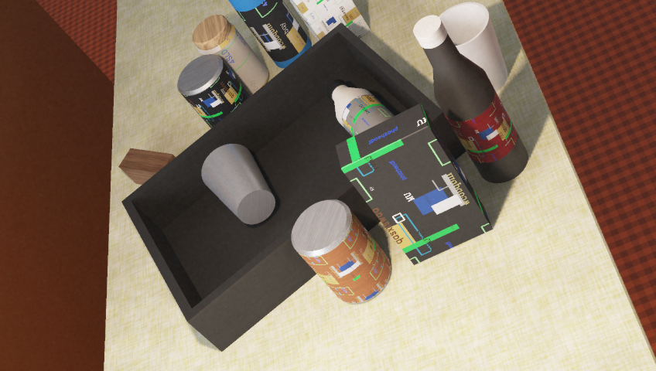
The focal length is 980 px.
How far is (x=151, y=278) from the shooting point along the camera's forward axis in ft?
4.278

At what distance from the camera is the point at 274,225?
1.250 meters

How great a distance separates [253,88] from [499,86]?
384 millimetres

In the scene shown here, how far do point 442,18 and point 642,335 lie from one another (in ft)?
1.510

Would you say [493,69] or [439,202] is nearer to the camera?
[439,202]

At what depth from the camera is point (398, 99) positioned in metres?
1.274

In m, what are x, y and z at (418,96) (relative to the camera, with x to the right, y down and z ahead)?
(0.108, -0.106, 1.160)

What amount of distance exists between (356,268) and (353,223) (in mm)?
52

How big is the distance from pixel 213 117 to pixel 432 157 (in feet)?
1.486

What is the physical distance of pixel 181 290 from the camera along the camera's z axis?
1.153 meters

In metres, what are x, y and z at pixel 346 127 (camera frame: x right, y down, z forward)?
(0.023, -0.073, 1.243)

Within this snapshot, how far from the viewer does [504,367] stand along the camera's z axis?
98.0cm

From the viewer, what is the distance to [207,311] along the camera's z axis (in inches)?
44.23

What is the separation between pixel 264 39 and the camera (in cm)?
139.5

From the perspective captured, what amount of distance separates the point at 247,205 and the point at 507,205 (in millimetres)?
326

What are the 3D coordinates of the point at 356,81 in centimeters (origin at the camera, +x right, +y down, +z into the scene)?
(3.9, -14.3, 134.3)

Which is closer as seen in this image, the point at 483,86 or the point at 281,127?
the point at 483,86

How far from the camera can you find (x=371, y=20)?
4.631ft

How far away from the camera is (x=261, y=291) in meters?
1.146

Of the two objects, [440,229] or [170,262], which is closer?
[440,229]

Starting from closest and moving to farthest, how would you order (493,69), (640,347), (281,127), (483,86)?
(640,347)
(483,86)
(493,69)
(281,127)

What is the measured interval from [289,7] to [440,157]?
24.16 inches

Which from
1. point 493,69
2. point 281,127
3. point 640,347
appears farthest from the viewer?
point 281,127
